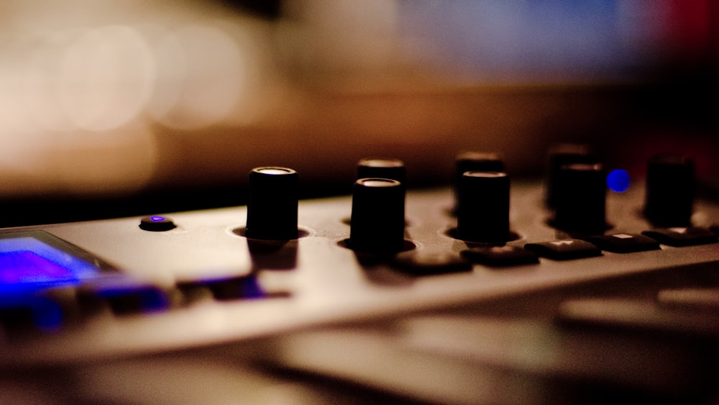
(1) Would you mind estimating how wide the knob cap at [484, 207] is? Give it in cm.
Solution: 1.2 centimetres
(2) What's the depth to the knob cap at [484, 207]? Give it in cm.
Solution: 22.3 centimetres
